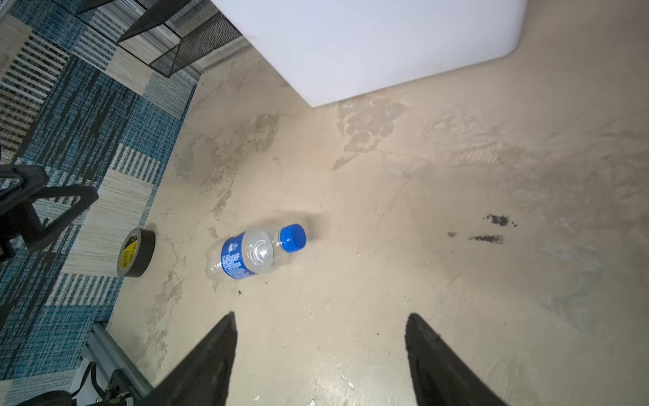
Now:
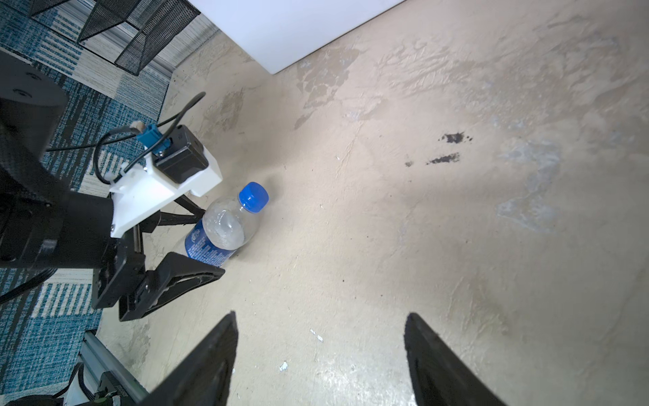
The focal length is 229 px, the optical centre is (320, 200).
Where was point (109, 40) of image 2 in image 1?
[146, 40]
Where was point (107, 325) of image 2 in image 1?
[119, 322]
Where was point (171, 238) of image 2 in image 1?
[195, 248]
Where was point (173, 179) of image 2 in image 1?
moved
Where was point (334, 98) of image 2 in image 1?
[377, 148]
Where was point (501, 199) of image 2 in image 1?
[542, 291]
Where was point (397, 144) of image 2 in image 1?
[440, 212]
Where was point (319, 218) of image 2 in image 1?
[355, 266]
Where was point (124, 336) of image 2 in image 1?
[138, 336]
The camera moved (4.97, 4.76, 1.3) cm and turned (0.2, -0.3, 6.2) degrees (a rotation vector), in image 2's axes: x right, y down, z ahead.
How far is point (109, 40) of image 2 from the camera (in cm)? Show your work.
Same point in image 1: (146, 40)
Lens distortion: small, but non-square pixels can throw off triangulation
Depth: about 62.8 cm
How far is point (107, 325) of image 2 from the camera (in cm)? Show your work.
Same point in image 1: (119, 322)
Lens distortion: small, but non-square pixels can throw off triangulation
Depth: about 51.0 cm
